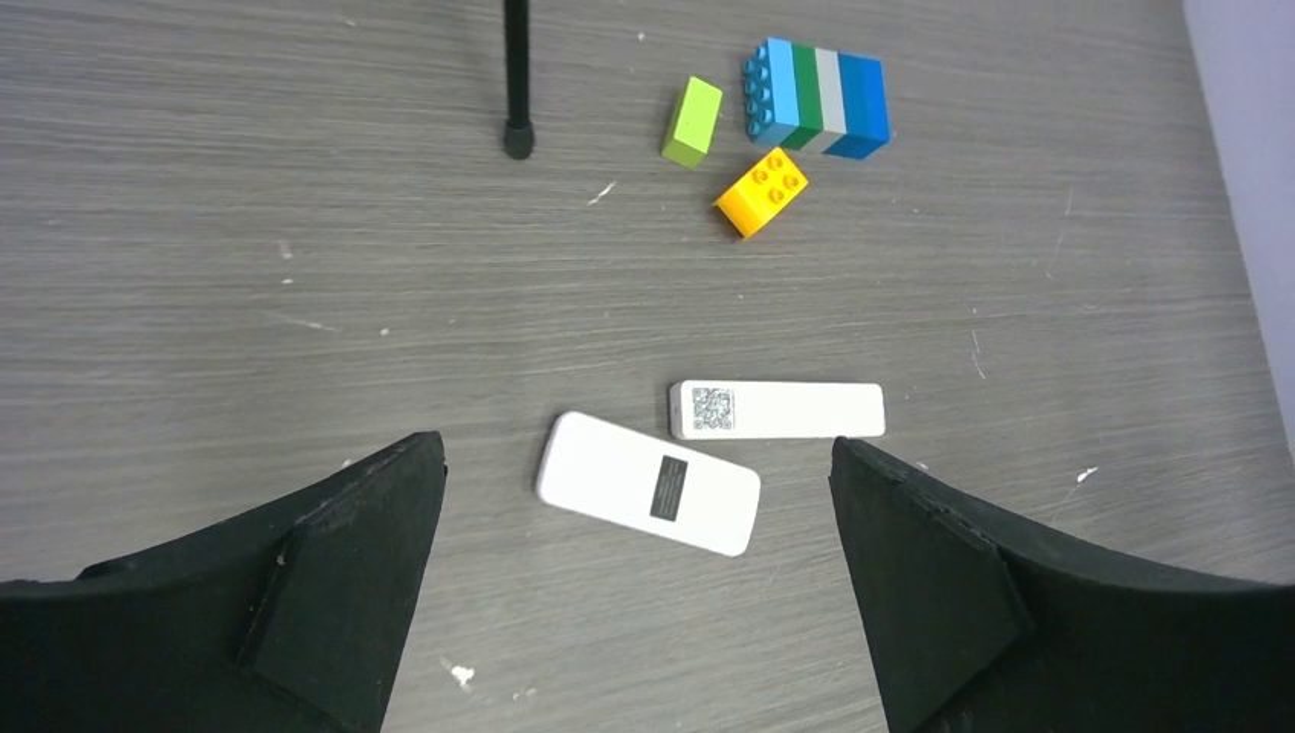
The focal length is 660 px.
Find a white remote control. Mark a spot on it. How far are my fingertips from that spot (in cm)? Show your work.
Where the fingertips would meet: pixel (633, 449), depth ≈ 14.9 cm
White remote control: pixel (622, 477), depth ≈ 37.9 cm
Forward = object depth - fingertip depth = 37.9 - 14.9 = 23.0 cm
Right of the fingertips ≈ -1.1 cm
Down from the fingertips ≈ 4.4 cm
Distance = √(forward² + right² + down²) = √(23.0² + (-1.1)² + 4.4²) = 23.4 cm
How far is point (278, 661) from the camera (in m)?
0.083
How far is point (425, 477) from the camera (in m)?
0.137
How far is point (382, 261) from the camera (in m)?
0.370
